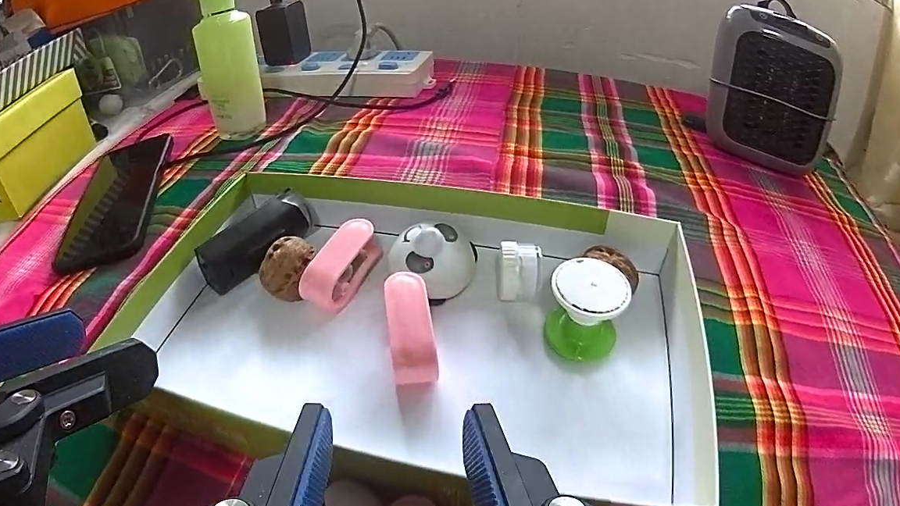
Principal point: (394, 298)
Q: Estimate where the pink oblong clip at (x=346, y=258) is relative to the camera in 3D, returning x, y, z in cm with axes x right, y down, z forward.
A: [-2.1, -1.8, 22.2]
Q: Using a camera-centered coordinate system with x right, y down, z forward, where is the walnut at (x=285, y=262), in cm?
A: [-4.9, -1.7, 21.9]
